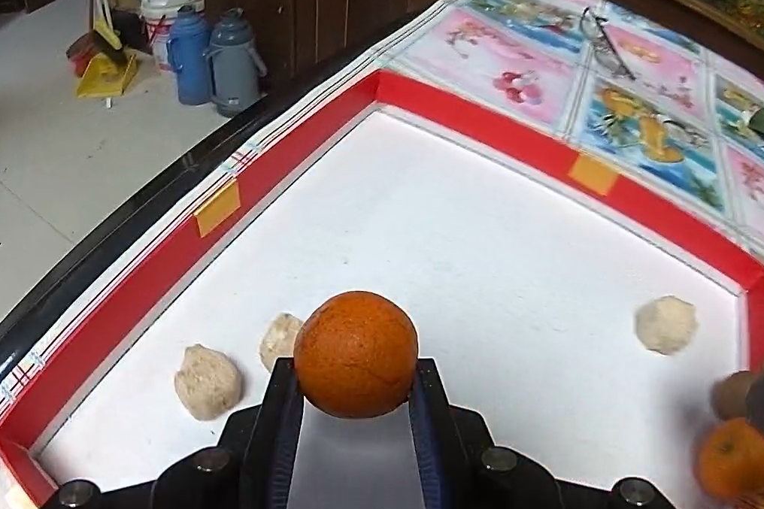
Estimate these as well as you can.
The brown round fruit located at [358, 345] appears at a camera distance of 10.1 cm.
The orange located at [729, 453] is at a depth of 11.5 cm.
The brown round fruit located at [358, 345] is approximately 2.9 cm in width.
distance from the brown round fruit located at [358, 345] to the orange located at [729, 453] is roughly 14.6 cm
